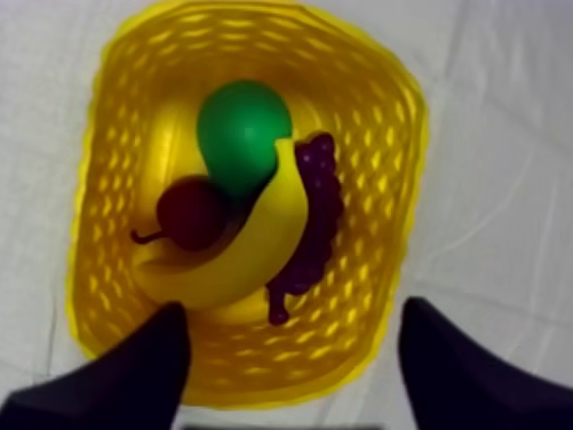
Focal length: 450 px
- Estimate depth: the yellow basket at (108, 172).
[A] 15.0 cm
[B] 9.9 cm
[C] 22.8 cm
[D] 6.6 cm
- [C] 22.8 cm
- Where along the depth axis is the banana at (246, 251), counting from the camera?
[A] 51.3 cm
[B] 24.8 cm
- [B] 24.8 cm
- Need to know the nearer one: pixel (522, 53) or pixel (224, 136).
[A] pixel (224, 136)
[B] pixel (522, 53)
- [A] pixel (224, 136)
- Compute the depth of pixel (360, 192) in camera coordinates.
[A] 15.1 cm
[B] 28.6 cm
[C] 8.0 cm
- [B] 28.6 cm
